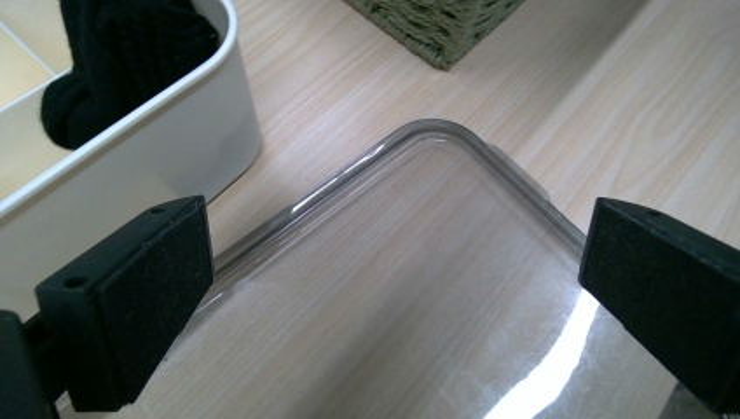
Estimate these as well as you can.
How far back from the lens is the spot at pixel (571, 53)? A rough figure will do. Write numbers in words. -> Twenty-three centimetres
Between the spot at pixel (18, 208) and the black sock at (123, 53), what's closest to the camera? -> The spot at pixel (18, 208)
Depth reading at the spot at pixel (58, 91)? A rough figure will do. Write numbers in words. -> Thirteen centimetres
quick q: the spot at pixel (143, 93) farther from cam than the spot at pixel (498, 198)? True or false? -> False
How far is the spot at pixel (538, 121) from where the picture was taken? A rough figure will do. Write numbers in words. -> Twenty-one centimetres
